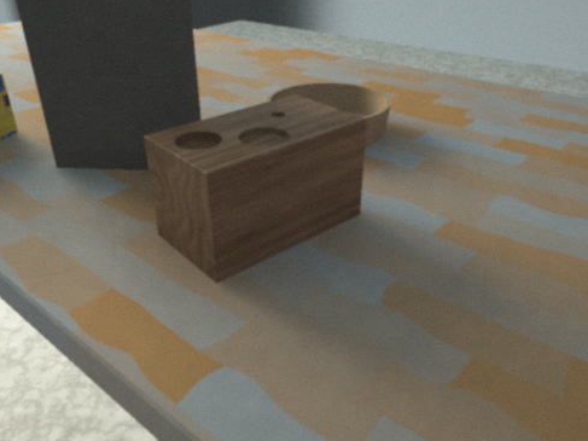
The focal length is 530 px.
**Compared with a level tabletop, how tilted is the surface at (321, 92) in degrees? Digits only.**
83

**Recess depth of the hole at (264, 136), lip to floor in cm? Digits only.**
0.5

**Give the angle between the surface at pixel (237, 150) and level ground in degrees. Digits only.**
1

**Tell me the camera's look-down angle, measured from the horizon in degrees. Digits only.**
31

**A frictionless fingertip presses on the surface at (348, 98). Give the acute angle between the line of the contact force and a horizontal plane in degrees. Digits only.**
9

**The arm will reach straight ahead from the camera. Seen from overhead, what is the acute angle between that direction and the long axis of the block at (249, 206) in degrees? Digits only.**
49

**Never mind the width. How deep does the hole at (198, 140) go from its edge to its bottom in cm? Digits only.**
0.7

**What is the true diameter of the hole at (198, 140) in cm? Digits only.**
3.2

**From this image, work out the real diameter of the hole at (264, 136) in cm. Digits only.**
3.4

